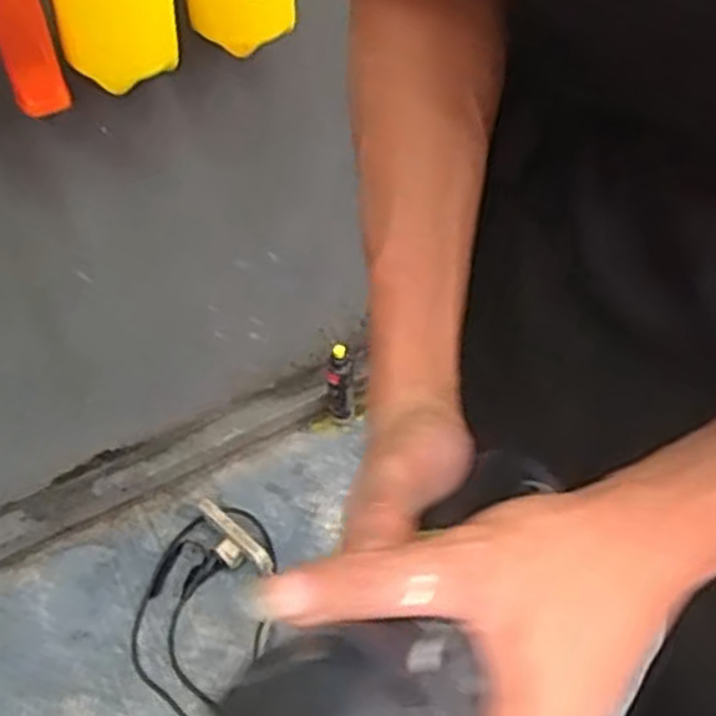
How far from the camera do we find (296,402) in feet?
4.926

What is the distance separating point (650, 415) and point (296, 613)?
0.259m

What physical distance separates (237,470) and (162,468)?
121mm

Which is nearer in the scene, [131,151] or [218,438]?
[131,151]

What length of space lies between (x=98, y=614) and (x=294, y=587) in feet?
3.587

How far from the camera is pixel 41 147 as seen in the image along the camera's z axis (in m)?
1.064

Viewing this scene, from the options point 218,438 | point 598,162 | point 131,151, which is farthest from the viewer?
point 218,438

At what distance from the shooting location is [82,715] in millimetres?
1187

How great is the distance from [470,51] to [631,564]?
0.261 m

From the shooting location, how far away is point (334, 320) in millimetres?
1501

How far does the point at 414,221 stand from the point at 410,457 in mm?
124

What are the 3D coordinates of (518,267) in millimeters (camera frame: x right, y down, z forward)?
(93, -54, 499)

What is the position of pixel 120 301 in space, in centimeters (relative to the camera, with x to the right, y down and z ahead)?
(-37.0, -9.0, 134.1)

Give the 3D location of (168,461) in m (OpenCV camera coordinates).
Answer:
(-0.311, 0.165, 1.432)

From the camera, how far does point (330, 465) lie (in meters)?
1.428

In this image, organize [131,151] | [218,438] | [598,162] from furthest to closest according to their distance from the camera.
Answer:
1. [218,438]
2. [131,151]
3. [598,162]

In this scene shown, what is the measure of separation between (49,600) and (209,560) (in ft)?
0.772

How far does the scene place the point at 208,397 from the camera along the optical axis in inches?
57.46

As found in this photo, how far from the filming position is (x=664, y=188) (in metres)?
0.388

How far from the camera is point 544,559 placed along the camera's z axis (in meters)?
0.293

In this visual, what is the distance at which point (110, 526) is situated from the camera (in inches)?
54.33

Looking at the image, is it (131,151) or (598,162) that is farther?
(131,151)
